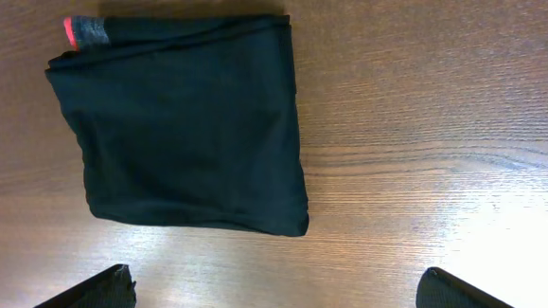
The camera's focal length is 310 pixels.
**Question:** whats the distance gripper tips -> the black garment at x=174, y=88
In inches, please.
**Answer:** 9.9 inches

